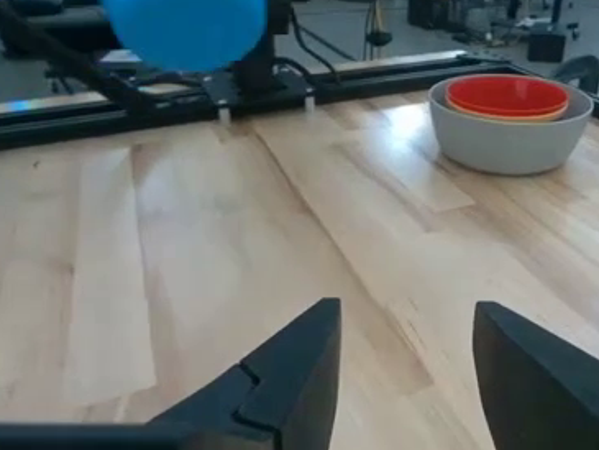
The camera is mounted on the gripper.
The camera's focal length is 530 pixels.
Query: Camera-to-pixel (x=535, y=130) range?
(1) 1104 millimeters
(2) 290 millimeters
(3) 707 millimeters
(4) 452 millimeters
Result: 4
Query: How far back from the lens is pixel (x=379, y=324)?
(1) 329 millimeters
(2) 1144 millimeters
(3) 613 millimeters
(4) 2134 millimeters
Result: 1
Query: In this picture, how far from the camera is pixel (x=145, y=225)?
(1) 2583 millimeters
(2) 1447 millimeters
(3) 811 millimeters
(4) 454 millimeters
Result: 4
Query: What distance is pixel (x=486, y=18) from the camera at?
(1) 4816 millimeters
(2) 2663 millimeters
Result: 1
